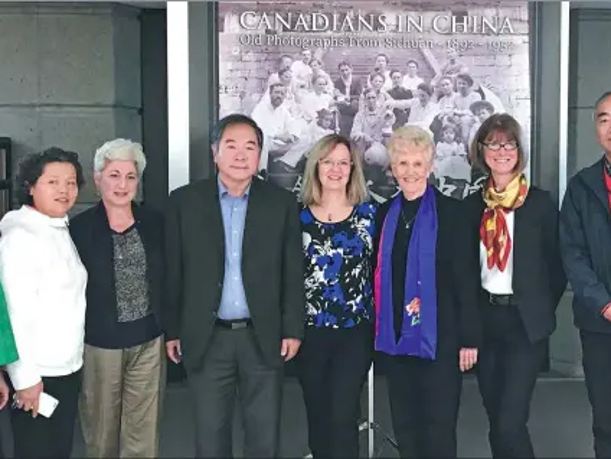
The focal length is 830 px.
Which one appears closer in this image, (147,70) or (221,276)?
(221,276)

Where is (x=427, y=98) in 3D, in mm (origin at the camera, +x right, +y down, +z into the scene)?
(537, -577, 3653)

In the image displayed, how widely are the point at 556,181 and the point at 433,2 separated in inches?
38.3

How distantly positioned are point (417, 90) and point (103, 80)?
269 centimetres

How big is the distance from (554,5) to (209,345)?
2.12m

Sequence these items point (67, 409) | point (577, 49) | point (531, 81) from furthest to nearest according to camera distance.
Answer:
point (577, 49), point (531, 81), point (67, 409)

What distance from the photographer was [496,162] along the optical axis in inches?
116

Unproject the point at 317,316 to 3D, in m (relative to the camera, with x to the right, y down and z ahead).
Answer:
(0.04, 0.31, 2.97)

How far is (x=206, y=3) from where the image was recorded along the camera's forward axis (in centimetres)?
365

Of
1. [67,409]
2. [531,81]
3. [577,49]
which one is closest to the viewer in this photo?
[67,409]

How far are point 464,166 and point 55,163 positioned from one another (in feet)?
5.86

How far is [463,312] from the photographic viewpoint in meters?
2.97

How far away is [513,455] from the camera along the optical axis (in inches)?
117

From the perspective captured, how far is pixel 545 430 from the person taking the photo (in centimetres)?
406

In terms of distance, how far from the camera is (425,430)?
300 centimetres

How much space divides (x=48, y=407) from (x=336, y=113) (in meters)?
1.71

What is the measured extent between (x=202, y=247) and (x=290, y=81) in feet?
3.40

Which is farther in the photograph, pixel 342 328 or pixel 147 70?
pixel 147 70

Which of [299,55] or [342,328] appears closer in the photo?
[342,328]

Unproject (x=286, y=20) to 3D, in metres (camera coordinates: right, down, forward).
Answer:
(-0.08, -0.91, 3.65)

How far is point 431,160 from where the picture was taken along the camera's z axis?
9.92ft

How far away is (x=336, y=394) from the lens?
117 inches

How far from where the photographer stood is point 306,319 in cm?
298
